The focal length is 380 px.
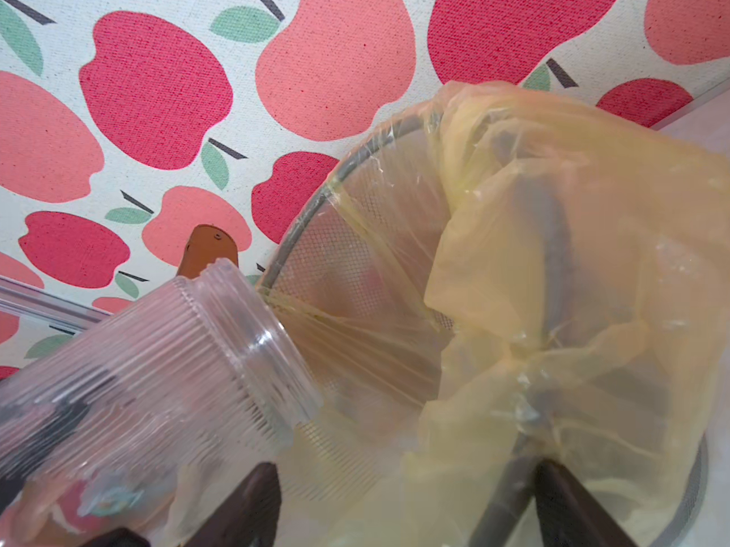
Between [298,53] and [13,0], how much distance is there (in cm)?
26.3

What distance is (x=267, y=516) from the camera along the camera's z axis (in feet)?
0.30

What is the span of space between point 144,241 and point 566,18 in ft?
2.07

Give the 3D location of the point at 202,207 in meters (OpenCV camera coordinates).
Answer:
(-0.227, -0.088, 0.563)

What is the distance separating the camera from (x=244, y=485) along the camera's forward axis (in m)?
0.09

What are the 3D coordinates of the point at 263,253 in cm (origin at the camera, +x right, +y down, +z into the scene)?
(-15.9, -3.2, 62.9)

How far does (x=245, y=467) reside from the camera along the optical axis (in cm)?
15.7

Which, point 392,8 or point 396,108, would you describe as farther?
point 396,108

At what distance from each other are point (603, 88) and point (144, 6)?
0.47 metres

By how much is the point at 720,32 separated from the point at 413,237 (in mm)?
374

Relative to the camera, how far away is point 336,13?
368mm

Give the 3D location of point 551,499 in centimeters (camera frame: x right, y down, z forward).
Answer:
(4.2, 4.7, 8.2)

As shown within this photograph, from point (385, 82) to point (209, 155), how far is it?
0.24 m

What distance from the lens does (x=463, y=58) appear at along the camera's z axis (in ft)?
1.26

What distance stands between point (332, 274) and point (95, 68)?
362 mm

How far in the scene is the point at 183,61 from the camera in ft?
1.36

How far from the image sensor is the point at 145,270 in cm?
68.1

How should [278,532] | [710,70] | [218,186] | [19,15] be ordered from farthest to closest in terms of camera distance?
[218,186]
[19,15]
[710,70]
[278,532]

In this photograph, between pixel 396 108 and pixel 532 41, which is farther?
pixel 396 108

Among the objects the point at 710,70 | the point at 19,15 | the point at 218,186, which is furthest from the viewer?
the point at 218,186

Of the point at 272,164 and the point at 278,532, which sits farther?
the point at 272,164

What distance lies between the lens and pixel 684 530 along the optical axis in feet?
0.80

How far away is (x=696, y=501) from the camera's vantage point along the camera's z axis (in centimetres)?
24.6
